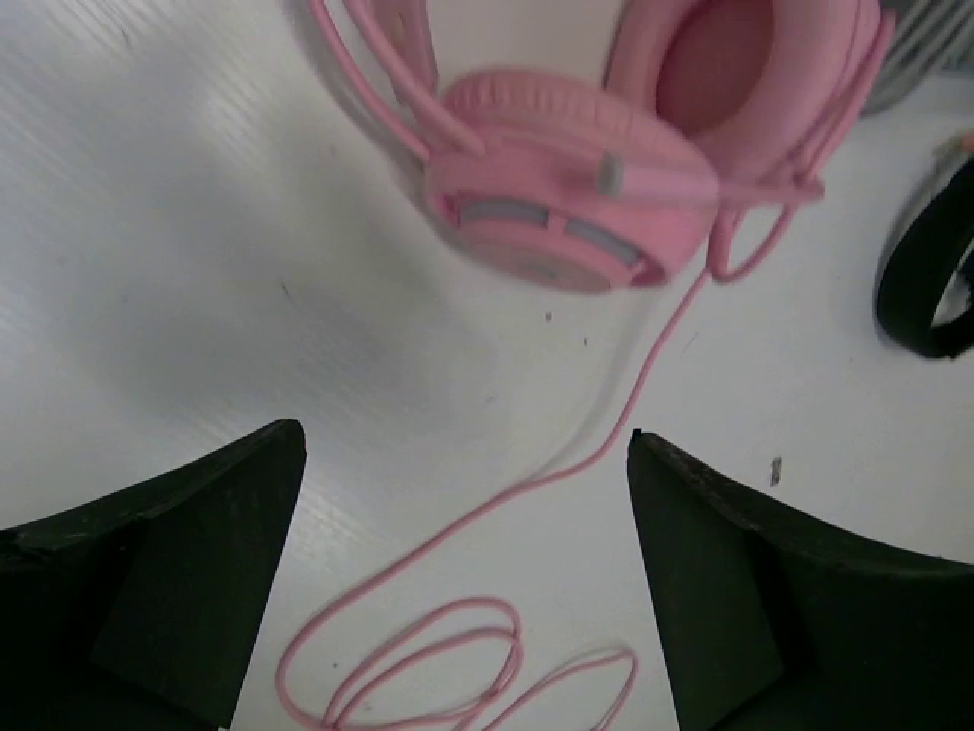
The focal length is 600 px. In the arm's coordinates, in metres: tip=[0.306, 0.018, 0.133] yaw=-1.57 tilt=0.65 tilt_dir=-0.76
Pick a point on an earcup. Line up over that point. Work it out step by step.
Earcup: at (525, 209)
Going straight down, the gripper lands at: (335, 301)
Error right in the image ≈ 0.040 m
Error up in the image ≈ 0.047 m
Image right, in the arm's axes = (cos(yaw), sin(yaw)) = (cos(-1.57), sin(-1.57)) = (0.001, -1.000)
Image up, in the arm's axes = (-sin(yaw), cos(yaw)) = (1.000, 0.001)
Move = error right × image right + error up × image up = 0.040 × (0.001, -1.000) + 0.047 × (1.000, 0.001) = (0.047, -0.040) m
Target = tip + move = (0.306, 0.018) + (0.047, -0.040) = (0.353, -0.022) m
Length of the move = √(0.047² + (-0.040)²) = 0.062 m
Lined up to begin with (within 0.02 m)? 0.062 ≥ 0.02, so no
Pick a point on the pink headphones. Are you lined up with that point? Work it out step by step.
Pink headphones: at (576, 186)
Going straight down, the gripper lands at: (335, 301)
Error right in the image ≈ 0.047 m
Error up in the image ≈ 0.055 m
Image right, in the arm's axes = (cos(yaw), sin(yaw)) = (cos(-1.57), sin(-1.57)) = (0.001, -1.000)
Image up, in the arm's axes = (-sin(yaw), cos(yaw)) = (1.000, 0.001)
Move = error right × image right + error up × image up = 0.047 × (0.001, -1.000) + 0.055 × (1.000, 0.001) = (0.055, -0.047) m
Target = tip + move = (0.306, 0.018) + (0.055, -0.047) = (0.361, -0.029) m
Length of the move = √(0.055² + (-0.047)²) = 0.072 m
Lined up (within 0.02 m)? 0.072 ≥ 0.02, so no
